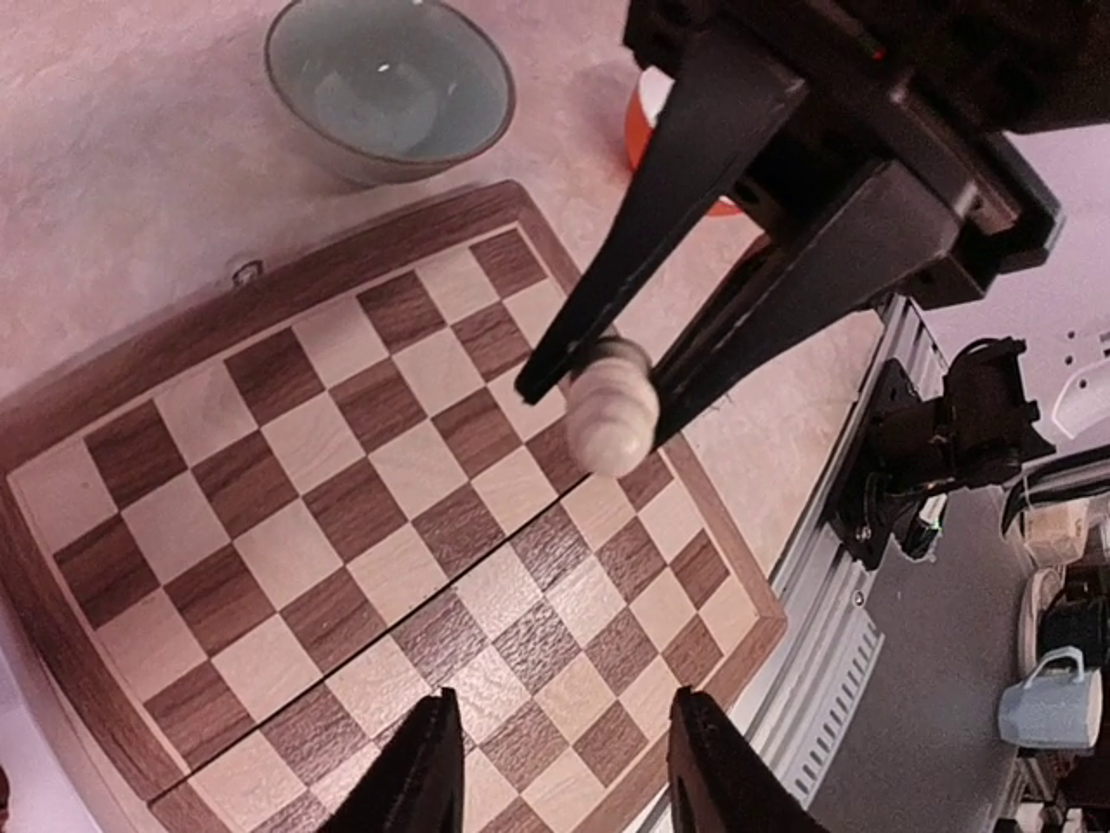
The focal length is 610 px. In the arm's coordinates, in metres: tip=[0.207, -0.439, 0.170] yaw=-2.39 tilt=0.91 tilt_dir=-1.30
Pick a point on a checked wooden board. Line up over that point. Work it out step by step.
Checked wooden board: at (318, 524)
Where the gripper would land: (373, 663)
Error right in the image ≈ -0.023 m
Error up in the image ≈ 0.050 m
Image right, in the arm's axes = (cos(yaw), sin(yaw)) = (cos(-2.39), sin(-2.39)) = (-0.731, -0.683)
Image up, in the arm's axes = (-sin(yaw), cos(yaw)) = (0.683, -0.731)
Move = error right * image right + error up * image up = -0.023 * (-0.731, -0.683) + 0.050 * (0.683, -0.731) = (0.051, -0.021) m
Goal = tip + move = (0.207, -0.439) + (0.051, -0.021) = (0.258, -0.460) m
Length of the move = sqrt(0.051^2 + (-0.021)^2) = 0.055 m
Lined up already (within 0.02 m)? 0.055 >= 0.02, so no
